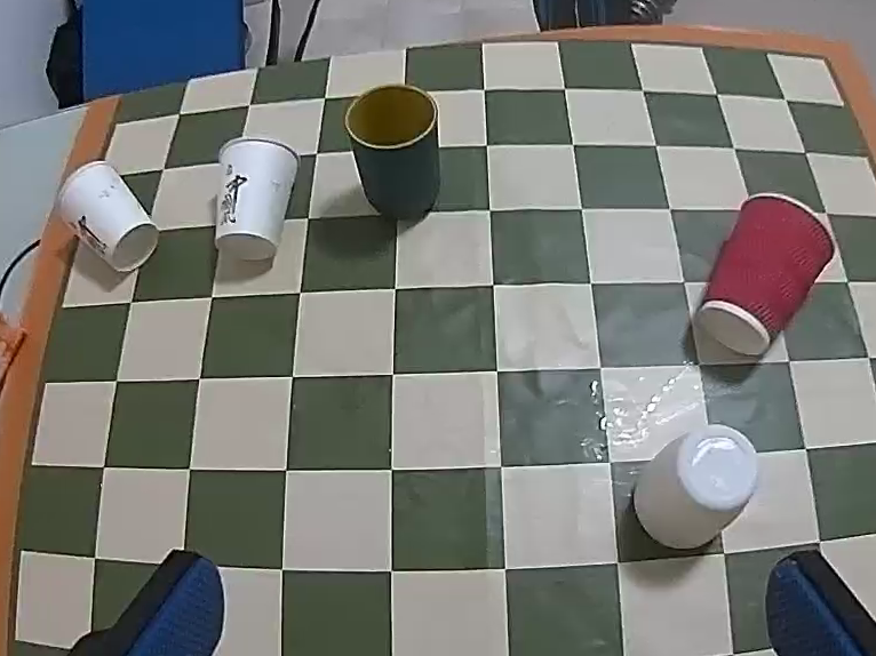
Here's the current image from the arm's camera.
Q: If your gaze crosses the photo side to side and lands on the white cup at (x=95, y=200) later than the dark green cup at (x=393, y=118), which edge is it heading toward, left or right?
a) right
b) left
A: b) left
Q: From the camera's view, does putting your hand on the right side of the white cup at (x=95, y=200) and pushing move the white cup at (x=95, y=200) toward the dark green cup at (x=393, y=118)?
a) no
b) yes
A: a) no
